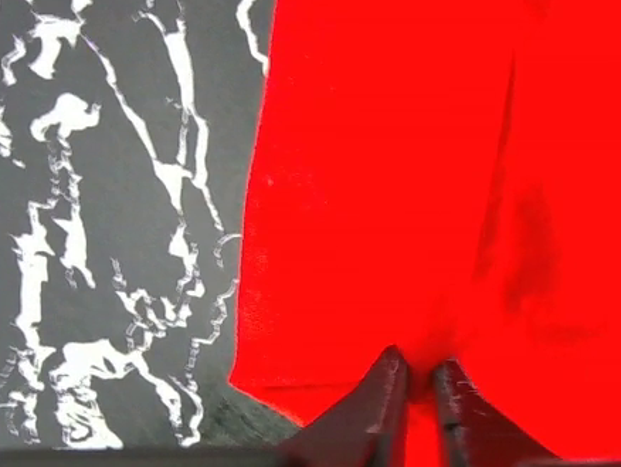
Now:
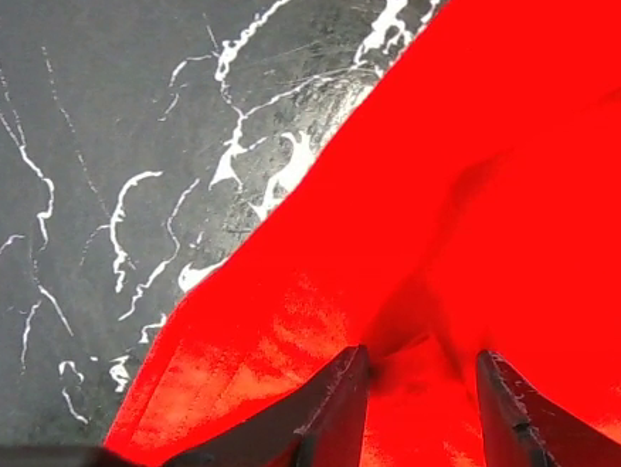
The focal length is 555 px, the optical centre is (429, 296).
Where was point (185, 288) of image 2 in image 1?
out of view
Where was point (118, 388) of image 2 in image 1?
[3, 150]
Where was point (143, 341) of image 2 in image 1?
[10, 80]
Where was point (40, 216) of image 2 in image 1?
out of view
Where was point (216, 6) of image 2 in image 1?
out of view
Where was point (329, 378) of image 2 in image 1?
on the gripper
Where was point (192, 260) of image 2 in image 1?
out of view
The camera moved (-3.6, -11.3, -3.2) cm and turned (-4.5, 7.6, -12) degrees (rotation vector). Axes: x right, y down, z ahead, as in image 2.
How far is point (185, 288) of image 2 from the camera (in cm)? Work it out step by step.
Match in image 1: out of view, so can't triangulate
Depth ≈ 15.9 cm
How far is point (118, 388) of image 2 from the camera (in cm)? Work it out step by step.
Match in image 1: (3, 150)
Lens distortion: small
Without the rotation = (3, 150) rotated by (4.5, -7.6, 12) degrees = (-92, -27)
Parallax in y = -27 - 388 = -415 px
Pixels from centre = -27 - 296 = -323 px
Depth = (focal length × move down - pixels from centre × move ahead) / parallax = (555 × (-11.3) - (-323) × (-3.2)) / (-415) = (-6271.5 - 1033.6) / (-415) = -7305.1 / (-415) = 17.6 cm
